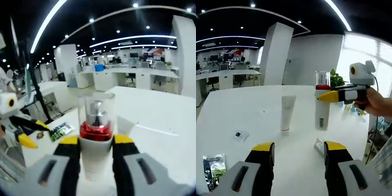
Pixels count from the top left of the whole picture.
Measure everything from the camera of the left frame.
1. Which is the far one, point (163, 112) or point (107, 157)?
When point (163, 112) and point (107, 157) are compared by camera distance, the farther is point (163, 112).
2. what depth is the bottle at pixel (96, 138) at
In this image, the depth of the bottle at pixel (96, 138) is roughly 0.3ft.
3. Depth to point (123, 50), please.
Looking through the camera, point (123, 50) is about 17.2ft away.
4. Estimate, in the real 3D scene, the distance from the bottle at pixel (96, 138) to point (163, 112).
The Euclidean distance from the bottle at pixel (96, 138) to point (163, 112) measures 1.9ft.
